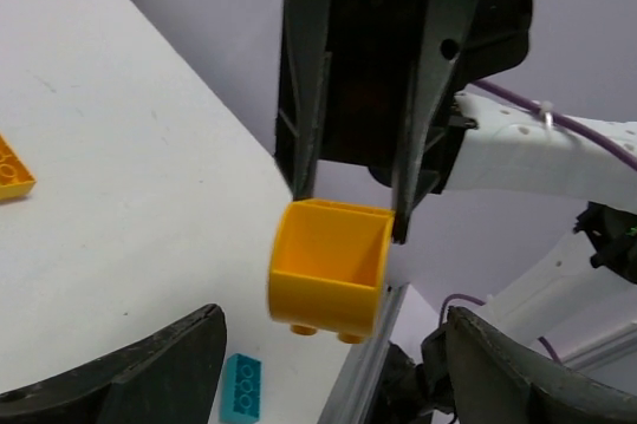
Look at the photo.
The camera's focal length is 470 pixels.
which way to nudge the arm for the orange lego at pixel (6, 178), left or right The answer is left.
After a 50 cm push forward along its pointing axis, is the end effector still shy of the orange lego at pixel (6, 178)? Return a boolean. false
